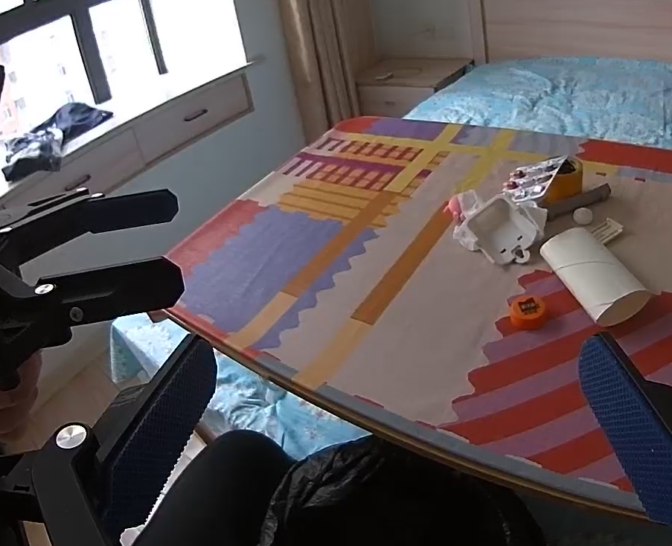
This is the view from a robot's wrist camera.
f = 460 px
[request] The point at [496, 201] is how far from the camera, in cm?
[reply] ~42.8cm.
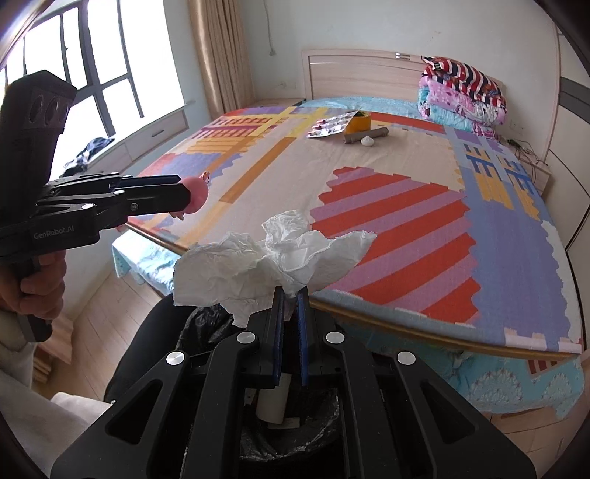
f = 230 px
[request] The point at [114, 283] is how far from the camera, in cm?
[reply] ~113.5cm.
